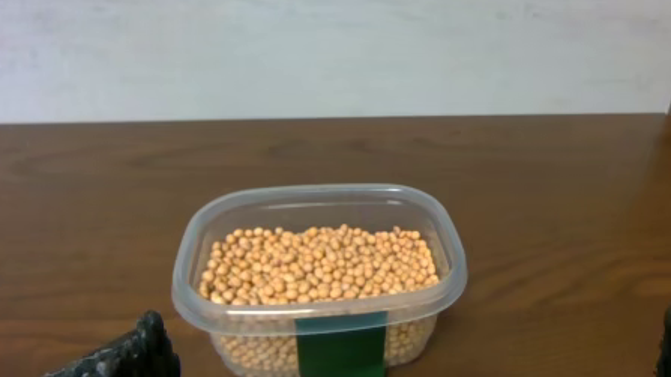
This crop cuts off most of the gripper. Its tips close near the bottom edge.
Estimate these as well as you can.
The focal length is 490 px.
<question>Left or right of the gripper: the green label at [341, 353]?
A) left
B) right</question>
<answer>A)</answer>
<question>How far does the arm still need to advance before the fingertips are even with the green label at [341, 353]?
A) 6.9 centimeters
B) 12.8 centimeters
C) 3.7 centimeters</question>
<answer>B)</answer>
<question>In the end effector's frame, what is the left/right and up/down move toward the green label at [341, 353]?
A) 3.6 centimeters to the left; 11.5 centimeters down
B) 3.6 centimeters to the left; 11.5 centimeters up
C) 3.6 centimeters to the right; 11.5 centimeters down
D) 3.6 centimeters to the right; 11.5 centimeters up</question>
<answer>A)</answer>
